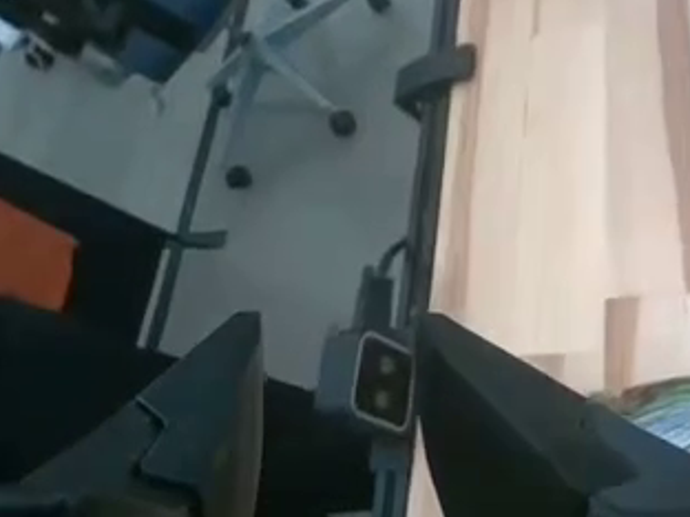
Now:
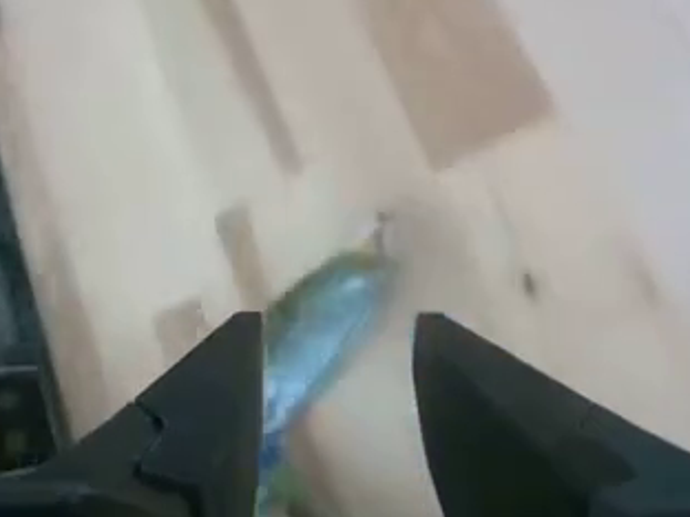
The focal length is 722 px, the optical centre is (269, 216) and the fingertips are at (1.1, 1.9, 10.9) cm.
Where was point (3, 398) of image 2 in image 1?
[384, 364]
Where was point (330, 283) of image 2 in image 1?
out of view
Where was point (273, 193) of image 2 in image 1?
[669, 300]
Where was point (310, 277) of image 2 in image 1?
[677, 381]
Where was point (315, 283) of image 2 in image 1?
[678, 388]
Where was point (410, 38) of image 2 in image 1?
out of view
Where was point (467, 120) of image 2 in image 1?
out of view
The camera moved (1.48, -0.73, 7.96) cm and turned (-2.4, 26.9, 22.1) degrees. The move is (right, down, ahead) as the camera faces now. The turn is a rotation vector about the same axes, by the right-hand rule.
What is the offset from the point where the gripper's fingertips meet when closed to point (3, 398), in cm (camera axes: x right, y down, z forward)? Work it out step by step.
In image 1: (384, 364)
Lens distortion: small
Without the rotation = (384, 364) rotated by (2.4, -26.9, -22.1) degrees = (89, 347)
Shift in x = 89 − 3 = 86 px
Pixels from centre = 89 − 269 = -180 px
Depth = (focal length × move right − pixels from centre × move ahead) ÷ shift = (722 × 1.48 − (-180) × 7.96) ÷ 86 = (1068.56 − (-1432.8)) ÷ 86 = 2501.36 ÷ 86 = 29.1 cm
Right of the camera = (x − centre x) × depth ÷ focal length = (3 − 269) × 29.1 ÷ 722 = -10.7 cm
Down from the camera = (y − centre y) × depth ÷ focal length = (398 − 216) × 29.1 ÷ 722 = 7.3 cm
From the fingertips = (right, down, depth) − fingertips = (-10.7, 7.3, 29.1) − (1.1, 1.9, 10.9) = (-11.8, 5.4, 18.2) cm
Would the fingertips close on that exact spot? no
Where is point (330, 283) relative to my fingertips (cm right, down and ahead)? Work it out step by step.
In image 1: out of view, so can't triangulate
Estimated depth ≈ 25.4 cm
Right of the camera = (x − centre x) × depth ÷ focal length = (330 − 269) × 25.4 ÷ 722 = 2.1 cm
Down from the camera = (y − centre y) × depth ÷ focal length = (283 − 216) × 25.4 ÷ 722 = 2.4 cm
From the fingertips = (right, down, depth) − fingertips = (2.1, 2.4, 25.4) − (1.1, 1.9, 10.9) = (1.0, 0.5, 14.5) cm
Would the fingertips close on that exact spot? no
